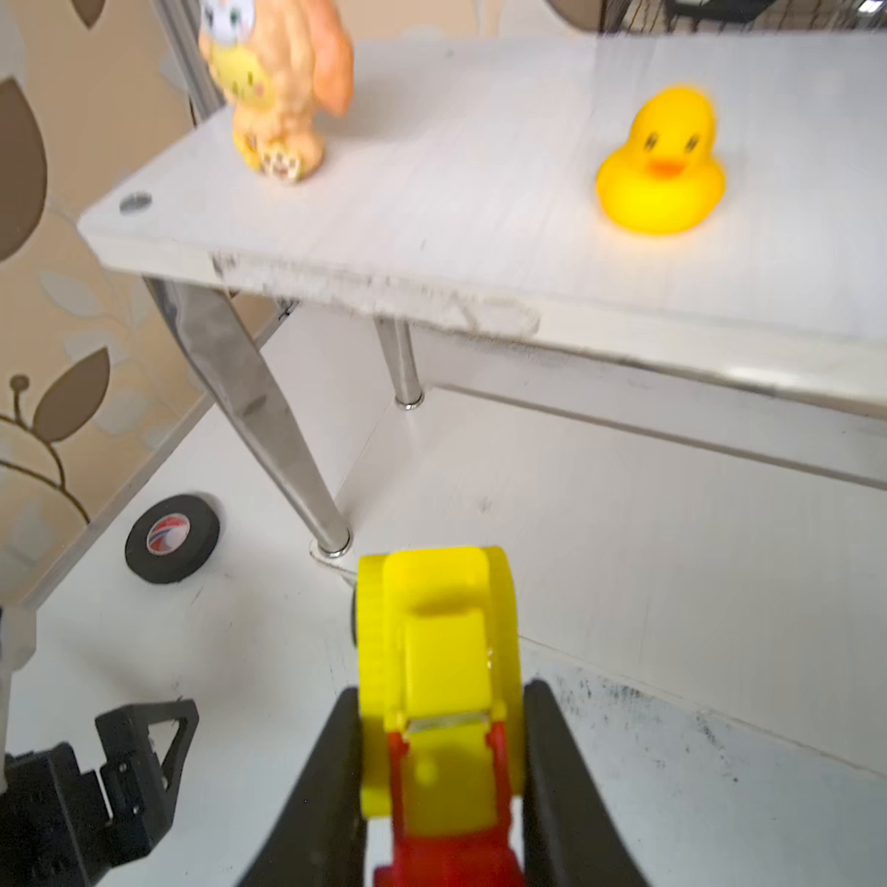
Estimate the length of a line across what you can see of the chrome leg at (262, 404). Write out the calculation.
Real span ~ 3.4 cm
Opposite edges: (231, 423), (282, 394)
Apparent span = sqrt((282 - 231)**2 + (423 - 394)**2) = 59 px
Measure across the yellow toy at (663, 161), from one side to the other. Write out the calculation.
Real span ~ 3.1 cm
Opposite edges: (628, 136), (718, 200)
Apparent span = sqrt((718 - 628)**2 + (200 - 136)**2) = 110 px
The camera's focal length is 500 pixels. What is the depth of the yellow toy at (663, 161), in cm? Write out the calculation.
Depth = focal length * real span / apparent span = 500 * 3.1 / 110 = 14.1 cm
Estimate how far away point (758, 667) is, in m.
0.325
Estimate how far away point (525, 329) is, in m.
0.148
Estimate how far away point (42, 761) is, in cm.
25.4
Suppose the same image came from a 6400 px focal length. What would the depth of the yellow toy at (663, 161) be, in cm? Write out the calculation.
Depth = focal length * real span / apparent span = 6400 * 3.1 / 110 = 180.4 cm
